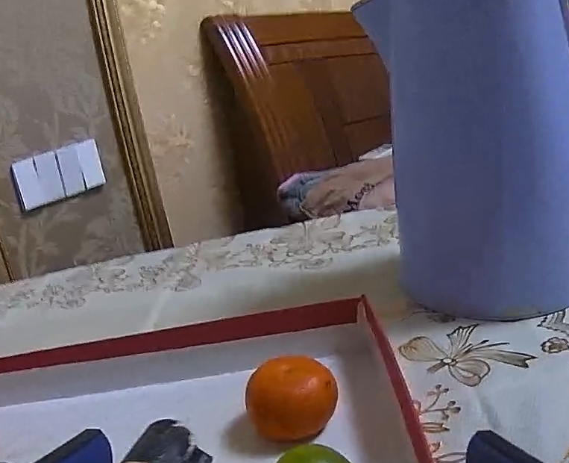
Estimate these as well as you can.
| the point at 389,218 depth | 60 centimeters |
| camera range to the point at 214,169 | 128 centimeters |
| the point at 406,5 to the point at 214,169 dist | 98 centimeters |
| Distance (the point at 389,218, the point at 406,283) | 21 centimeters |
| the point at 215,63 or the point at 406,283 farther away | the point at 215,63 |
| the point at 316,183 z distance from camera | 120 centimeters |
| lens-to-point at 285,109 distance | 127 centimeters |
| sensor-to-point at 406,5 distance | 33 centimeters |
